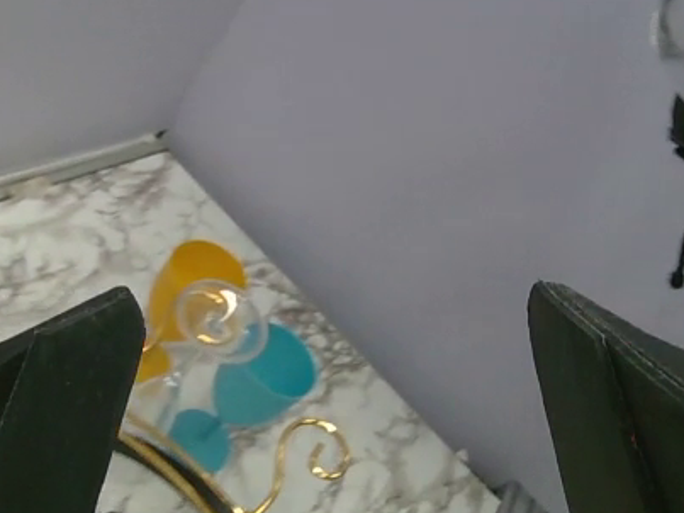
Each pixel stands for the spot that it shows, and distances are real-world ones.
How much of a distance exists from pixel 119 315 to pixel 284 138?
2.764 feet

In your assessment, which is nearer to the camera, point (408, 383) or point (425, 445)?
point (425, 445)

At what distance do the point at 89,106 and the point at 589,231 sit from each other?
638 mm

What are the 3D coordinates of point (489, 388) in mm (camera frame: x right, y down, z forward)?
(209, 184, 944)

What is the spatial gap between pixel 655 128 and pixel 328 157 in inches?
16.84

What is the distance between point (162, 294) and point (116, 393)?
1.749ft

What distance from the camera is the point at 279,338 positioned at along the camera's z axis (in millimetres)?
665

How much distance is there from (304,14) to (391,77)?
0.488 ft

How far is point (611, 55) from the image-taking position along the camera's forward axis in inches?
28.10

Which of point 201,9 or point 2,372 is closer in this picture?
point 2,372

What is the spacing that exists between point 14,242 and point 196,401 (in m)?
0.268

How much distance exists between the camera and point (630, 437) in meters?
0.096

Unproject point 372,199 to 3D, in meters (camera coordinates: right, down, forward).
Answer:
(0.043, -0.080, 0.926)

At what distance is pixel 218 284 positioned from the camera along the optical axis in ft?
2.052

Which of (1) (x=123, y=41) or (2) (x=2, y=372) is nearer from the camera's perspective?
(2) (x=2, y=372)

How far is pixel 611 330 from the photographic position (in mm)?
109

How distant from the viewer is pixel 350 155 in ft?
3.014

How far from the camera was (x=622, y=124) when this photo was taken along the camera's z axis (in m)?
0.734

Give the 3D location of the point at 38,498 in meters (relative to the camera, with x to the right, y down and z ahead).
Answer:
(-0.047, 0.037, 0.106)

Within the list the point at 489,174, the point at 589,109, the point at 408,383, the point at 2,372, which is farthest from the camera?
the point at 408,383

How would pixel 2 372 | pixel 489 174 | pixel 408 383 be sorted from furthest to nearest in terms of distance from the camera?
pixel 408 383 → pixel 489 174 → pixel 2 372

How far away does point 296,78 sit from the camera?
0.917 metres

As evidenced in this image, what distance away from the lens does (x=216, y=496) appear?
37.0 centimetres
